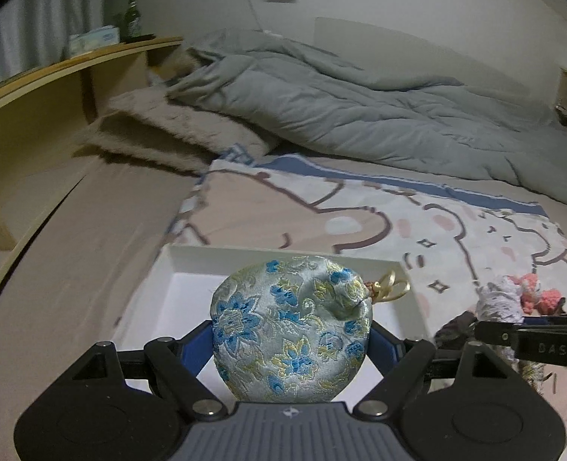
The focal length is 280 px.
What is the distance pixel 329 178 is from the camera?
1.885 ft

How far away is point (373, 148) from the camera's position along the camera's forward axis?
2.295ft

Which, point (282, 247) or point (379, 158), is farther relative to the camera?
point (379, 158)

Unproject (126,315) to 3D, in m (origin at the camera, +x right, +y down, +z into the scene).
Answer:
(-0.191, 0.098, 0.291)

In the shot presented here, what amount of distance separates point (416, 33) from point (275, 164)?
99.0 cm

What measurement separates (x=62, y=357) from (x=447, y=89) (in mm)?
1357

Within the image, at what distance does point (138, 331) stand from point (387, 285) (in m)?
0.25

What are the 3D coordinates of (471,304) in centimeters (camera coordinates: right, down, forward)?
(28.8, 10.5, 35.0)

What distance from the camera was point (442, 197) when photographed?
0.55 m

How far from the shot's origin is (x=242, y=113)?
0.62 m

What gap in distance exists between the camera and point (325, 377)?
4.36 inches

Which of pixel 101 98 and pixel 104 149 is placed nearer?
pixel 104 149

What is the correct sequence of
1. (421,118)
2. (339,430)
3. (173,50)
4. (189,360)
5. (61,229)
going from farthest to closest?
(173,50)
(421,118)
(61,229)
(189,360)
(339,430)

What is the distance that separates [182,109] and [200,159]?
131 millimetres

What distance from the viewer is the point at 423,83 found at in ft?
3.00

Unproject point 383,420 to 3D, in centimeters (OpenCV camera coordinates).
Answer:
(2.3, 4.4, 5.1)

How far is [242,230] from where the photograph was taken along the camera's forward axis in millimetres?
453

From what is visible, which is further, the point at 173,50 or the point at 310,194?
the point at 173,50

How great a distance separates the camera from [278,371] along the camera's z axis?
111 millimetres

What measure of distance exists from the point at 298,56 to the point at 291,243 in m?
0.71

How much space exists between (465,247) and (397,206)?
0.16 m

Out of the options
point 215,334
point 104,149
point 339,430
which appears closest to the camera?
point 339,430

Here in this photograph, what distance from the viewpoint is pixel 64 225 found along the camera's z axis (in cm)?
43.7
